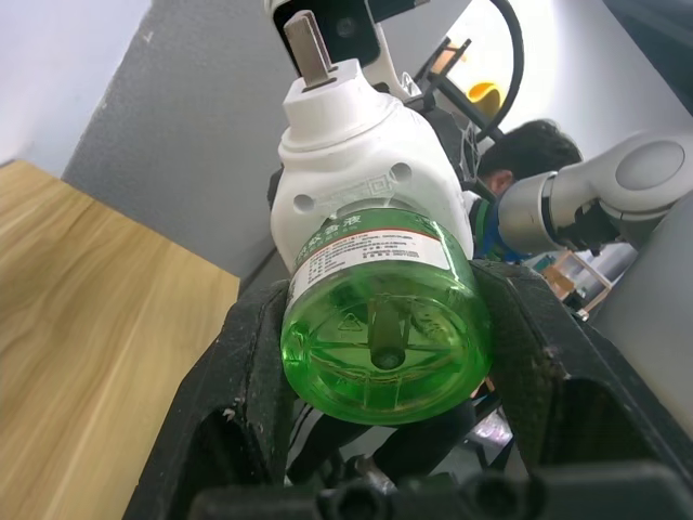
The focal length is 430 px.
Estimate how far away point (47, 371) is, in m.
0.286
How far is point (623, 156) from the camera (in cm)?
29.6
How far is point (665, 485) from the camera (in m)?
0.054
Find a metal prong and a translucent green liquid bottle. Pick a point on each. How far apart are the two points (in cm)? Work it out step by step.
Metal prong: at (311, 67), depth ≈ 11.4 cm
Translucent green liquid bottle: at (386, 329), depth ≈ 8.6 cm
Gap in the image plane ≈ 6.7 cm
Depth gap = 11.4 − 8.6 = 2.8 cm
Straight-line distance = √(gap in the image plane² + depth gap²) = √(6.7² + 2.8²) = 7.3 cm
